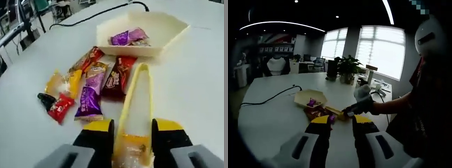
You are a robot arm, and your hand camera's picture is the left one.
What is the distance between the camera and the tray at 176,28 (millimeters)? 209 millimeters
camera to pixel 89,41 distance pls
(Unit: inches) 11.7 inches
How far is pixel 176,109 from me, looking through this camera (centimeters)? 12.3 centimeters
